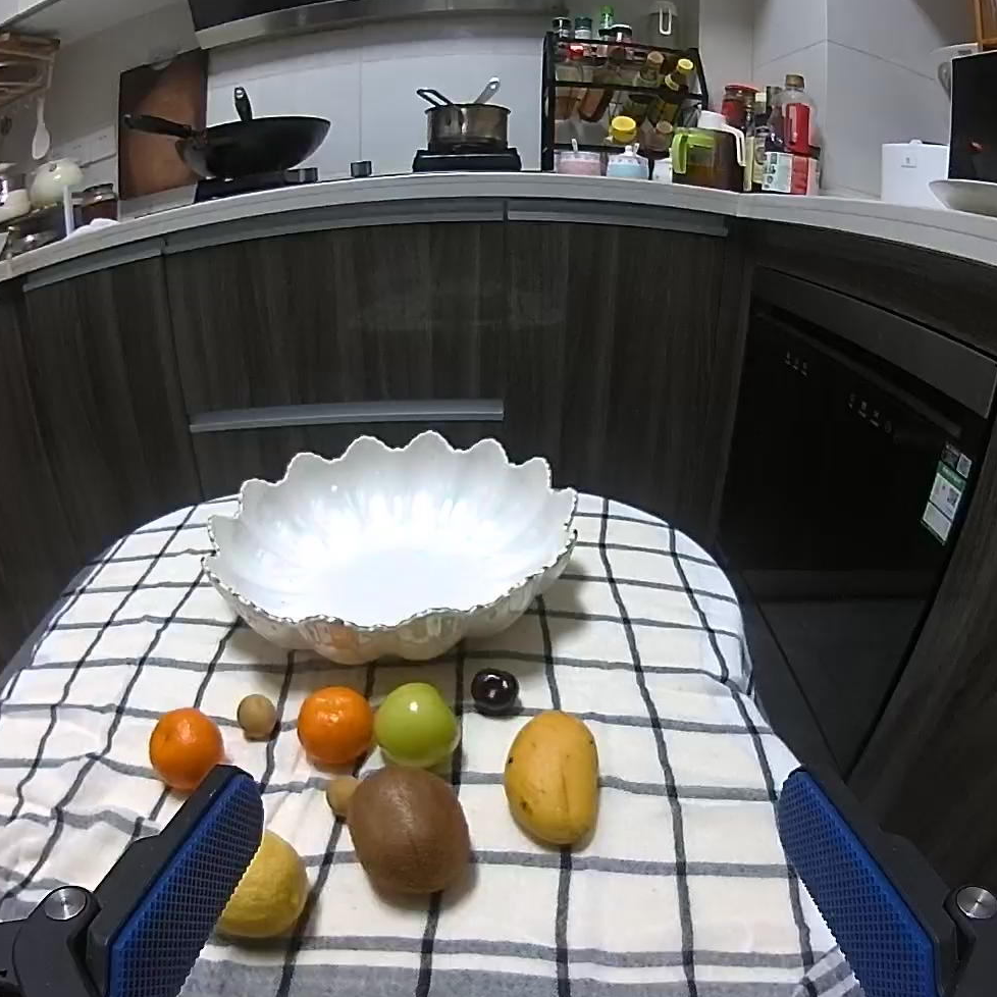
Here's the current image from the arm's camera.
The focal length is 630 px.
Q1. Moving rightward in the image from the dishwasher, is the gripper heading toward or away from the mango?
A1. away from

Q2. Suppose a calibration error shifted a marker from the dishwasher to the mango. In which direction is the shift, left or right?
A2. left

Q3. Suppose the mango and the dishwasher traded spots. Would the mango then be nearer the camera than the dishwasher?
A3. no

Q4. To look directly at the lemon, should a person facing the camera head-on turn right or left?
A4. right

